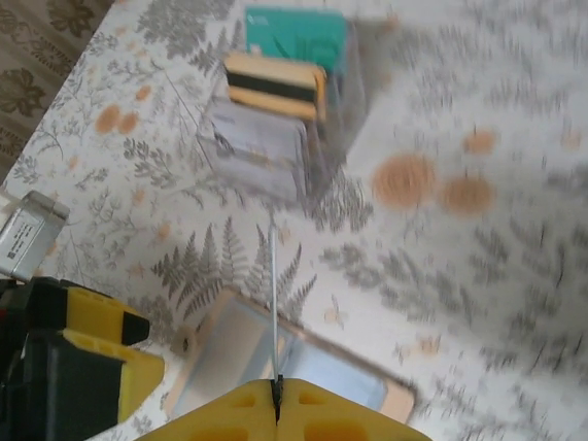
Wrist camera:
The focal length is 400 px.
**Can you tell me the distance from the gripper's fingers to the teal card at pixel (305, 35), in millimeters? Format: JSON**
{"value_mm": 255}

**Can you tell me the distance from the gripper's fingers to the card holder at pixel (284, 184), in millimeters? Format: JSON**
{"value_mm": 221}

